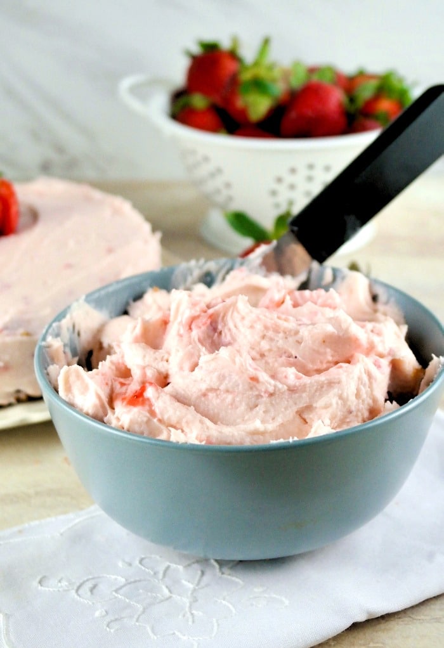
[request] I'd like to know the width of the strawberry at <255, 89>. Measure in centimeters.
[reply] Around 2.9 cm across.
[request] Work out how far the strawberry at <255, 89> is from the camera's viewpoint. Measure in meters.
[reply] It's roughly 0.671 m from the lens.
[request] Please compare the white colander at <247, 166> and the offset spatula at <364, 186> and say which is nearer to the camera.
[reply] Going with the offset spatula.
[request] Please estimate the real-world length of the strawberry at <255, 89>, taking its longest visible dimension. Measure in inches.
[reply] That's around 2.0 in.
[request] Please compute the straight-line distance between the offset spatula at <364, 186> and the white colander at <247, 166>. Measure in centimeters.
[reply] That's roughly 17.3 cm.
